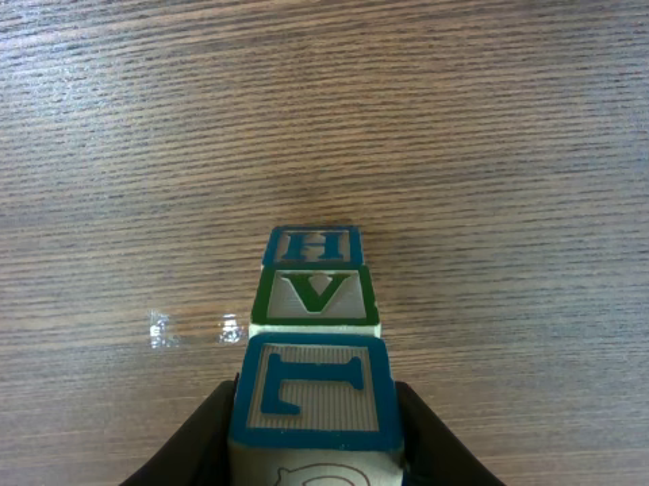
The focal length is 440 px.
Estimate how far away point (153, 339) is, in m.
0.171
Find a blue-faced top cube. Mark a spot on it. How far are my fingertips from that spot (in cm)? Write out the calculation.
Where the fingertips would meet: pixel (315, 402), depth ≈ 9.5 cm
Blue-faced top cube: pixel (307, 247), depth ≈ 13.1 cm
Ahead = object depth - fingertip depth = 13.1 - 9.5 = 3.6 cm
Right of the fingertips ≈ -0.2 cm
Down from the fingertips ≈ -3.3 cm
Straight-line distance = sqrt(ahead^2 + right^2 + down^2) = sqrt(3.6^2 + (-0.2)^2 + (-3.3)^2) = 4.9 cm
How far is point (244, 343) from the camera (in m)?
0.173
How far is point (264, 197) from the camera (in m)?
0.148
